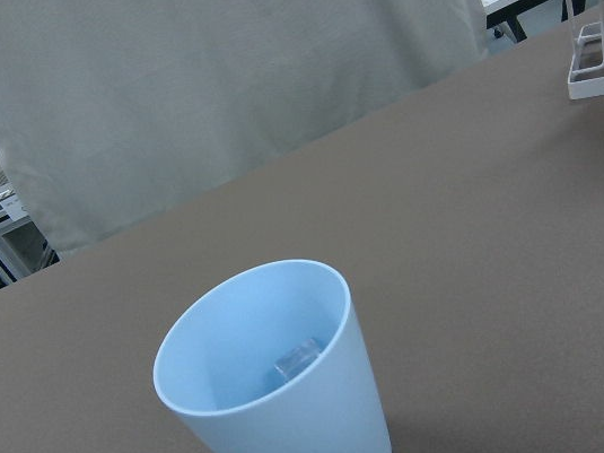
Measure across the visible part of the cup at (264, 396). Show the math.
Physical size ~ 6.7 cm
Opposite edges: (182, 420), (369, 367)
Apparent size = sqrt((369 - 182)**2 + (420 - 367)**2) = 194 px
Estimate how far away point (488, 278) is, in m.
0.282
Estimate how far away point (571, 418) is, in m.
0.200
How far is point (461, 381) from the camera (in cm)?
23.4
